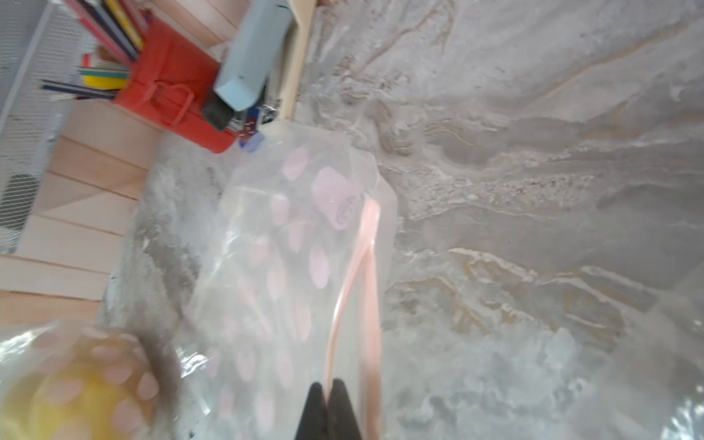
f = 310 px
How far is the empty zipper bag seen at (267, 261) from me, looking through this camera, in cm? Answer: Looks like 26.9 cm.
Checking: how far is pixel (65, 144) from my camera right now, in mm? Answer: About 467 mm from the camera.
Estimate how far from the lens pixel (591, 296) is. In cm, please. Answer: Roughly 14.0 cm.
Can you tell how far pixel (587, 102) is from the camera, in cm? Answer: It's roughly 16.1 cm from the lens.
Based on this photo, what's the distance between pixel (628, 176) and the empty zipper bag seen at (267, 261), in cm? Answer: Somewhere around 23.6 cm.
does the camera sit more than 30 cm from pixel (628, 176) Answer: No
